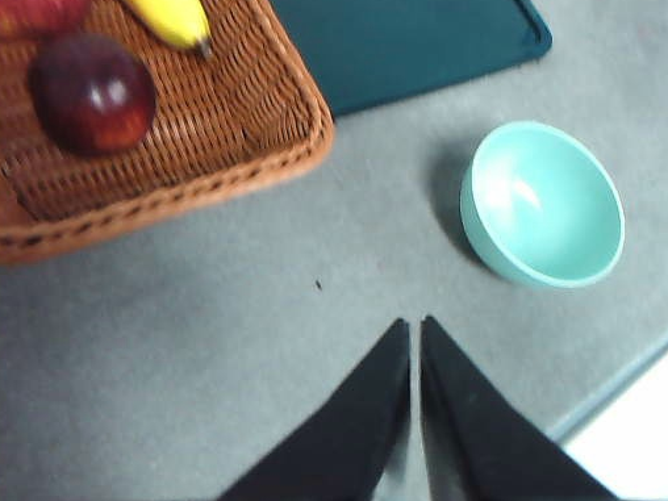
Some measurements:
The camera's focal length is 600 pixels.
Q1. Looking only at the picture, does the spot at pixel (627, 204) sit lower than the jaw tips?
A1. No.

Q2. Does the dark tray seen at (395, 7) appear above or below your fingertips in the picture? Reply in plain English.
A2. In the picture, the dark tray seen at (395, 7) is above the fingertips.

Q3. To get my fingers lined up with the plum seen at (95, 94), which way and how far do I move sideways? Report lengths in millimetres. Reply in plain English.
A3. Seen from the wrist camera, the plum seen at (95, 94) is offset from the fingertips by 161 mm to the left.

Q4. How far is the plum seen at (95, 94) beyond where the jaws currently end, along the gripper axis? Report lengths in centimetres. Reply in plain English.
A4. Only counting the approach direction, the plum seen at (95, 94) is forward of the fingertip plane by 19 cm.

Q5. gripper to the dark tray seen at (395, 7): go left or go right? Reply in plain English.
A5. To center on the dark tray seen at (395, 7), the arm must translate left.

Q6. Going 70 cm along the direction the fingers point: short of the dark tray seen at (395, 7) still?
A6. No

